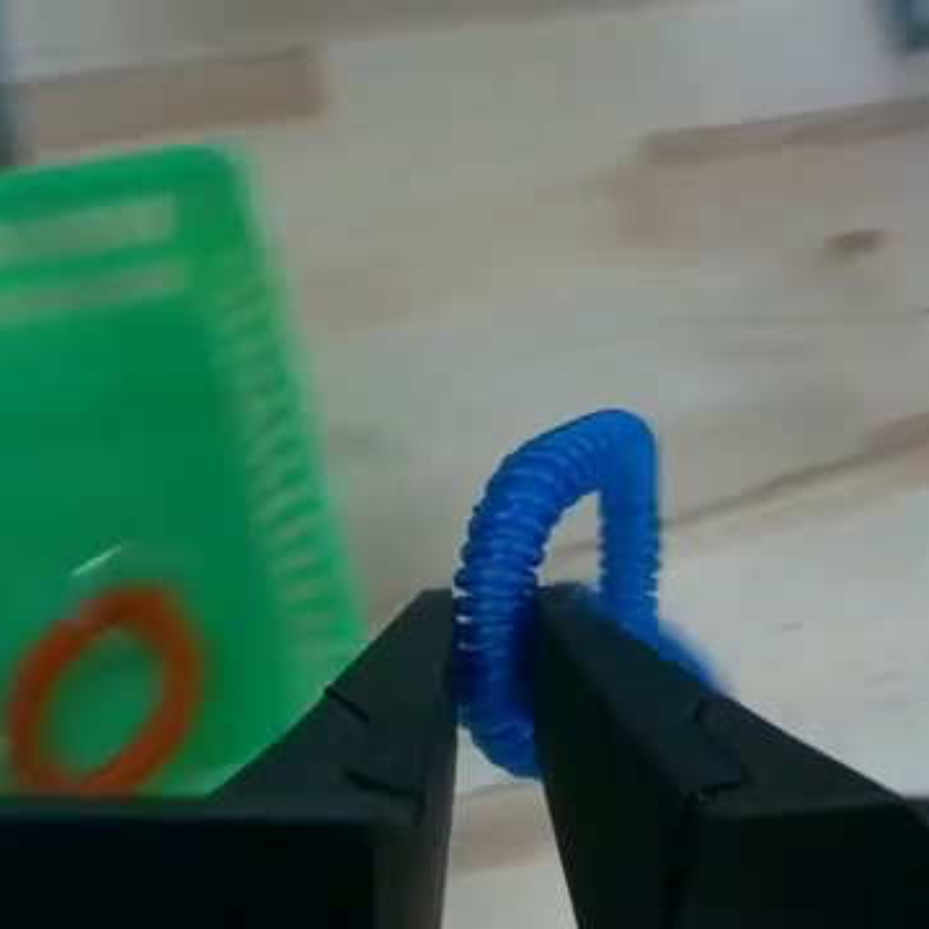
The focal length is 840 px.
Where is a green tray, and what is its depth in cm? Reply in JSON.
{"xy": [1, 424], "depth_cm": 21.1}
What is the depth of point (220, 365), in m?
0.222
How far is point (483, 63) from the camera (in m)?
0.251
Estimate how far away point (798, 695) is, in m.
0.244
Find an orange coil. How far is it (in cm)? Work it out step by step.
Position in the image: (132, 610)
Edge pixels: (11, 690), (199, 690)
Apparent size = 199 - 11 = 188 px
Actual size ≈ 4.5 cm
Distance from the camera = focal length · actual size / apparent size = 840 · 4.5 / 188 = 20.1 cm
